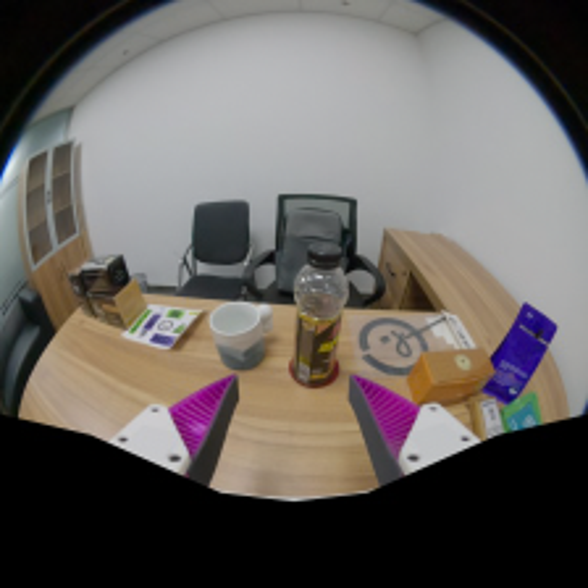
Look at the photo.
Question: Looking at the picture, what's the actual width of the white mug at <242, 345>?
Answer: 7.6 centimeters.

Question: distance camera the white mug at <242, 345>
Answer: 35.2 centimeters.

